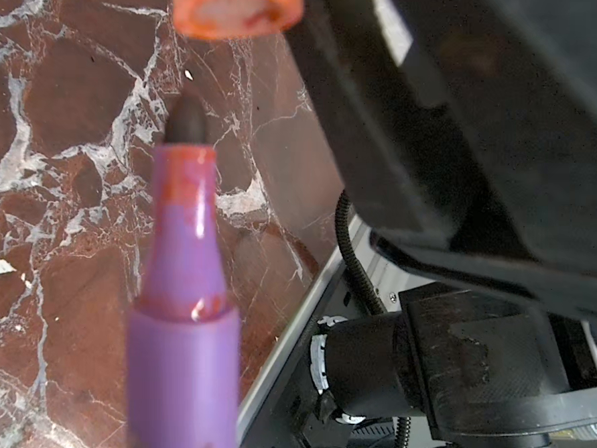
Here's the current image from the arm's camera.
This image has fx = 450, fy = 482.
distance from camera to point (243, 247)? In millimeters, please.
318mm.
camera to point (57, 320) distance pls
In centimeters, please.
19.4cm.
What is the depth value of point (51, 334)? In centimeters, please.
19.0cm.
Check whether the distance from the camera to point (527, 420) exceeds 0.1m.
Yep.
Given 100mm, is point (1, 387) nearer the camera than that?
Nope.
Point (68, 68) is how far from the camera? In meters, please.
0.240m.
